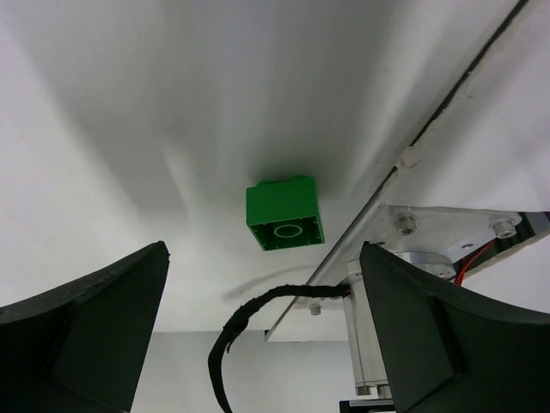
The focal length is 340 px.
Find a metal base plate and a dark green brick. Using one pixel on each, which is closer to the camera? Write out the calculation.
Metal base plate: pixel (447, 232), depth ~ 17.1 cm
Dark green brick: pixel (285, 215), depth ~ 14.3 cm
Compare the depths: 14.3 < 17.1
Closer: dark green brick
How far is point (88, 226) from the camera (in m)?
0.19
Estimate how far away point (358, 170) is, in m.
0.15
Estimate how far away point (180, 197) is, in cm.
16.5
